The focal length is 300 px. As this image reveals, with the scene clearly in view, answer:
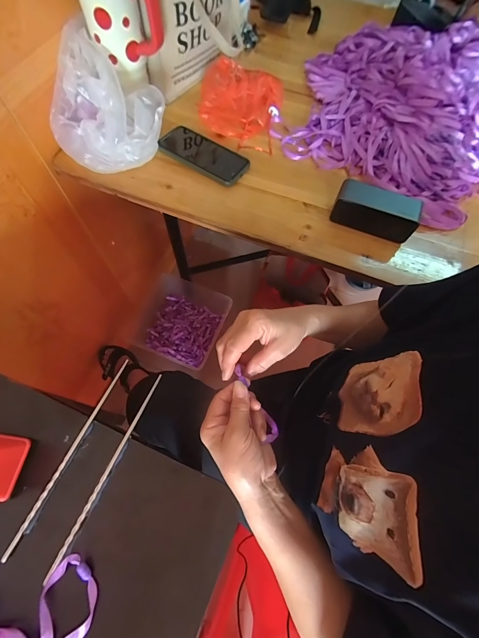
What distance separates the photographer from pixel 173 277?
3.833 ft

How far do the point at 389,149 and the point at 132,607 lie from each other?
29.32 inches

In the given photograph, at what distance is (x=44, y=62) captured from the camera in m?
0.534

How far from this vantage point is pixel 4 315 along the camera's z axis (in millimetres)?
561

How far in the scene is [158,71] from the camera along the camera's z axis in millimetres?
562

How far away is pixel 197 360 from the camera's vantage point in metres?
1.120

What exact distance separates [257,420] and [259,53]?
81.6 centimetres

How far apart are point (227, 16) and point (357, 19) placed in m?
0.474

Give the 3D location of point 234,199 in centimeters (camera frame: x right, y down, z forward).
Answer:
(-0.9, -20.8, 51.6)

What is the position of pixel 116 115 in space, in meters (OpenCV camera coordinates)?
(-0.196, -0.322, 0.470)

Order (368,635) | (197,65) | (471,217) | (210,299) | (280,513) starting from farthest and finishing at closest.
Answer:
(210,299) → (197,65) → (471,217) → (280,513) → (368,635)

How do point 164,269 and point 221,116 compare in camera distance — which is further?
point 164,269

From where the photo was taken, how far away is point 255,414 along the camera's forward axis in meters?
0.353

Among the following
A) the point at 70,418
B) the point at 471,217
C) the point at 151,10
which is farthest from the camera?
the point at 471,217

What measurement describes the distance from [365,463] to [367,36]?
0.822 metres

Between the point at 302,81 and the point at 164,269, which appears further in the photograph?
the point at 164,269

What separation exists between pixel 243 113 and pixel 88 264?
0.513 m

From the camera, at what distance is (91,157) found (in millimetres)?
502

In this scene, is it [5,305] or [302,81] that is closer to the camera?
[5,305]

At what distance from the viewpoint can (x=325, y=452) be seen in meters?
0.482

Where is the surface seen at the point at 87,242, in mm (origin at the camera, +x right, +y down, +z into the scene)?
(-372, -187, 725)

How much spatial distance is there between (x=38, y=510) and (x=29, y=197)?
1.647ft

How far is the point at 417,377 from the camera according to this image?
0.267 metres
